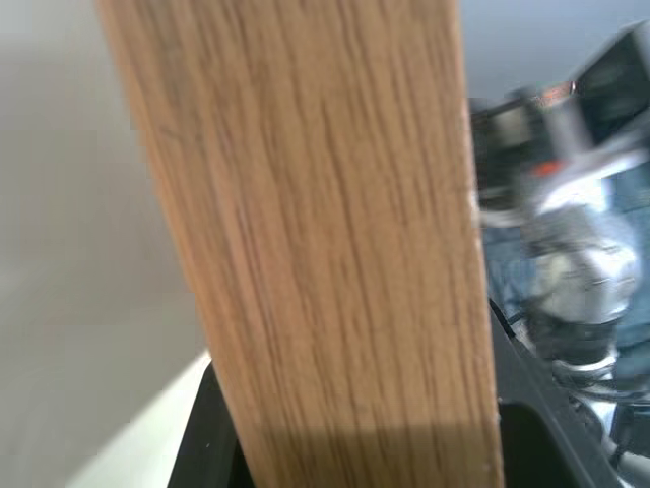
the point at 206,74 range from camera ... 45 millimetres.
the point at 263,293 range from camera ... 52 millimetres.
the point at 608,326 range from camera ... 321 millimetres.
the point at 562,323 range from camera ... 324 millimetres.
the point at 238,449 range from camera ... 60 millimetres.
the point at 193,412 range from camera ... 67 millimetres.
